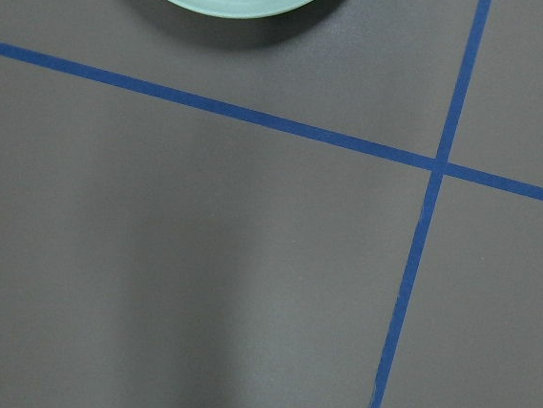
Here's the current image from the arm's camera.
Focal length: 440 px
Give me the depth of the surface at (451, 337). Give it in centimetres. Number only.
36.4
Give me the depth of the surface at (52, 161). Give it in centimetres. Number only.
35.5
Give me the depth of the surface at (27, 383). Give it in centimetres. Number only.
35.9
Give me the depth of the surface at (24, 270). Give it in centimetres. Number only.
35.6
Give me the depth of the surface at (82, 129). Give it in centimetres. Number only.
35.4
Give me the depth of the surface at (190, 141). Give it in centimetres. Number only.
35.6
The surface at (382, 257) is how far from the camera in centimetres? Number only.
36.2
